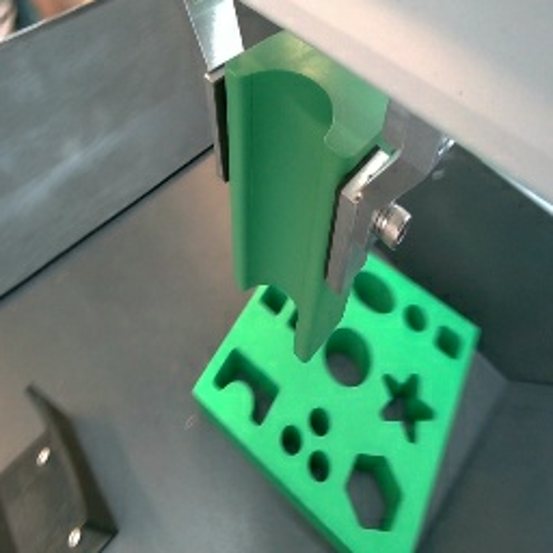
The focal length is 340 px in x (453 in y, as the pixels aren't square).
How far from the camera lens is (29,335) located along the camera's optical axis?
1.391 ft

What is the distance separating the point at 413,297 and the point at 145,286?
1.130 ft

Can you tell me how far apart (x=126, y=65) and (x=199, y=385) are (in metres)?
0.386

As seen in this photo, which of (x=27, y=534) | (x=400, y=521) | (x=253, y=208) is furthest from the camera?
(x=27, y=534)

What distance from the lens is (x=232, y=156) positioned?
0.155m

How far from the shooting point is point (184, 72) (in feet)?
1.786

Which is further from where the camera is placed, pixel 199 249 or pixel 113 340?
pixel 199 249

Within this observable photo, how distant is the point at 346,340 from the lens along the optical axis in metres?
0.396

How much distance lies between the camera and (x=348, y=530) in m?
0.296

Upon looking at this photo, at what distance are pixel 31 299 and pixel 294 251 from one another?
43.3 cm

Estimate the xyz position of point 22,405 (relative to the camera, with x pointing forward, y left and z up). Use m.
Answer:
(0.388, 0.287, -0.112)

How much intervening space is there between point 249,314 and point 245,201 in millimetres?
227

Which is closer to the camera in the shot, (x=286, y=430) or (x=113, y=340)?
(x=286, y=430)

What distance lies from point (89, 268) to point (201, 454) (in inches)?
10.07

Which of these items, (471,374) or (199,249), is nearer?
(471,374)

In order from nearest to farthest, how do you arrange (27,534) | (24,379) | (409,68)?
(409,68) → (27,534) → (24,379)

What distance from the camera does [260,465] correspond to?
1.108 ft

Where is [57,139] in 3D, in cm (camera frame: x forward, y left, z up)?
(46.5, 29.6, 14.4)

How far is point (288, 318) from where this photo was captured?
384 mm

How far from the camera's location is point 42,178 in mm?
458

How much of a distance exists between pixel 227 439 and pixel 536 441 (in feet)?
1.048

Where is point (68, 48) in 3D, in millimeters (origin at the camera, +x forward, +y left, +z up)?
(469, 284, 241)

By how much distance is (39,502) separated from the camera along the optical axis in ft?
1.114
